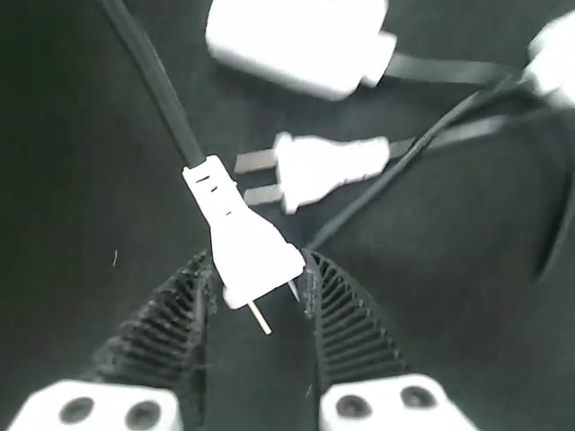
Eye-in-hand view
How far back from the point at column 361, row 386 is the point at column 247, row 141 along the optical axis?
6.6cm
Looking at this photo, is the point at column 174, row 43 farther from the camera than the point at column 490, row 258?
No
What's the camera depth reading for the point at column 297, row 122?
14.4cm
